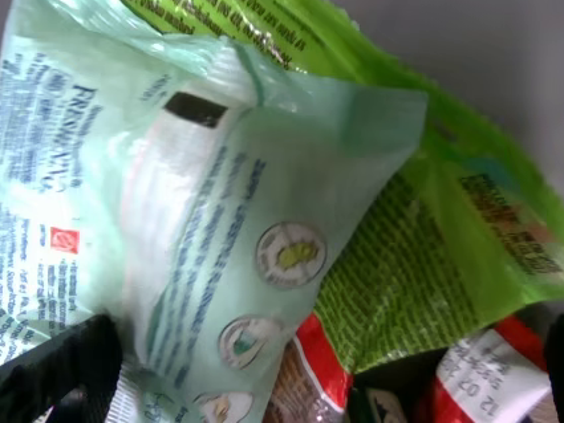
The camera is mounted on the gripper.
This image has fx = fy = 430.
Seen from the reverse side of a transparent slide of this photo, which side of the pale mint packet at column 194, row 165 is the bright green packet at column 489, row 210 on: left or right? left
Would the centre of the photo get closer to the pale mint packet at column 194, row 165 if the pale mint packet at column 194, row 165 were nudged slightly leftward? no
